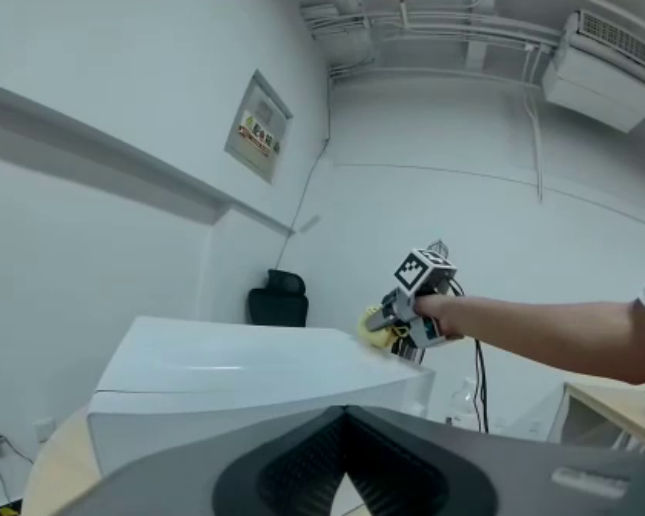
the surface at (x=524, y=143) → the surface at (x=429, y=275) length (metres): 2.05
depth of the surface at (x=524, y=143) (metres): 1.44
depth separation the surface at (x=429, y=275) to the surface at (x=344, y=238) (metres): 1.44
depth reading for the surface at (x=300, y=283) (metres): 1.72
Euclidean distance the surface at (x=344, y=238) to the surface at (x=220, y=237) (metres): 0.91
